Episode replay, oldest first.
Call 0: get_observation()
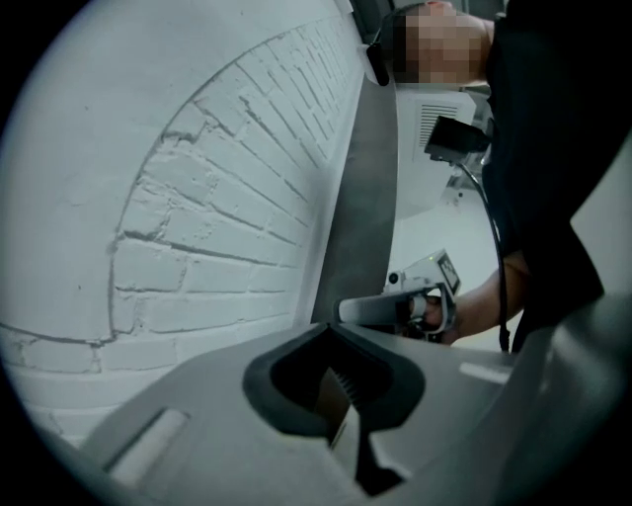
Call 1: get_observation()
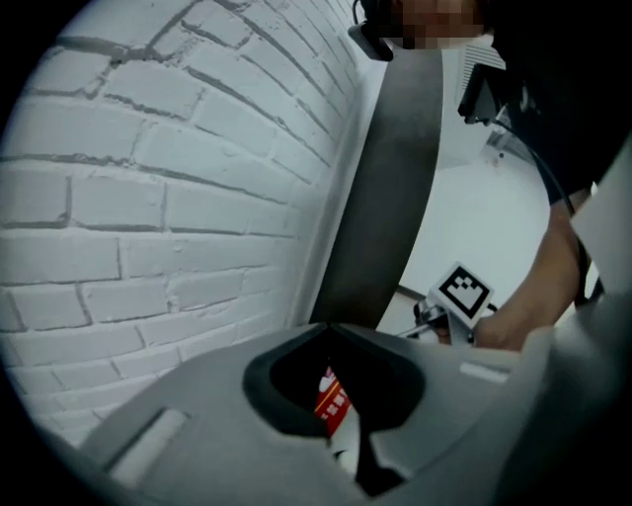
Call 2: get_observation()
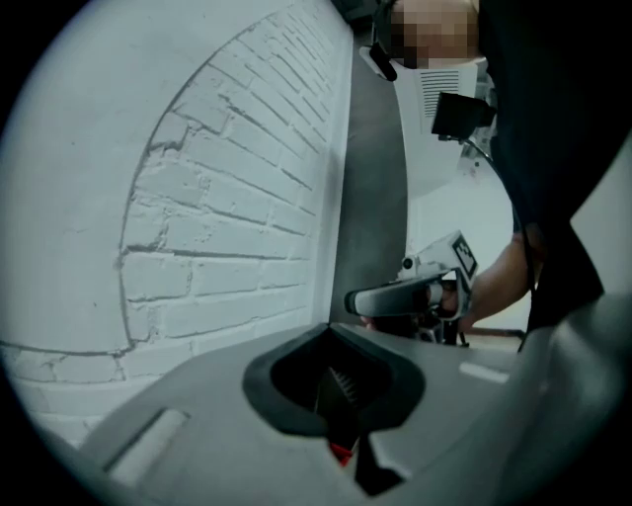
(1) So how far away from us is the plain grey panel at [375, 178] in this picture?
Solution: 42.2 cm
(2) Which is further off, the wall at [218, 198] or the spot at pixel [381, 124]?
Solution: The spot at pixel [381, 124]
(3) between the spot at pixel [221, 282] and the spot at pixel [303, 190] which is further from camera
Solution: The spot at pixel [303, 190]
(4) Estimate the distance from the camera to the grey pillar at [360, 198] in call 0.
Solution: 50.0 cm
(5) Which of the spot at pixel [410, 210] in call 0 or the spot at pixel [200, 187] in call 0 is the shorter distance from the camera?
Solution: The spot at pixel [200, 187] in call 0
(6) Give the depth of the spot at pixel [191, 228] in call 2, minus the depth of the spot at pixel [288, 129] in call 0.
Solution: -13.0 cm
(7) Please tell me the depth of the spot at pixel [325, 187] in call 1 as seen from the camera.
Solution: 35.2 cm
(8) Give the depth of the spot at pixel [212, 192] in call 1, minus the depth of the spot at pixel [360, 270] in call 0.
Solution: -28.6 cm
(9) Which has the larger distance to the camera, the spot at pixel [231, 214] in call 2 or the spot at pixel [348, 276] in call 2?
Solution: The spot at pixel [348, 276] in call 2
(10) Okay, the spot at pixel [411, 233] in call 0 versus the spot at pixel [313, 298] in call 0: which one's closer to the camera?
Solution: The spot at pixel [313, 298] in call 0
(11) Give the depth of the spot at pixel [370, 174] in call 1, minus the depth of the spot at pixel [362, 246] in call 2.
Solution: -6.6 cm
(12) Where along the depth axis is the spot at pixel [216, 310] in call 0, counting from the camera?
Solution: 21.4 cm
